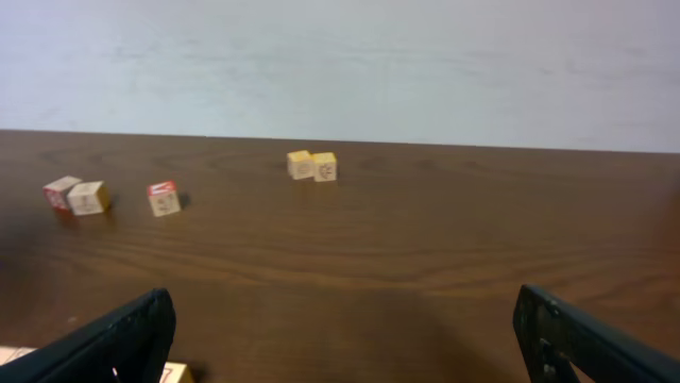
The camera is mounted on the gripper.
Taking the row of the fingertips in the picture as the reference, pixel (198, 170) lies above it.
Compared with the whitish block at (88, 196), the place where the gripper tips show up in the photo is lower.
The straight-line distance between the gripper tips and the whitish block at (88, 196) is 419 mm.
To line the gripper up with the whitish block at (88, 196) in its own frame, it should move 291 mm to the left and 100 mm down.
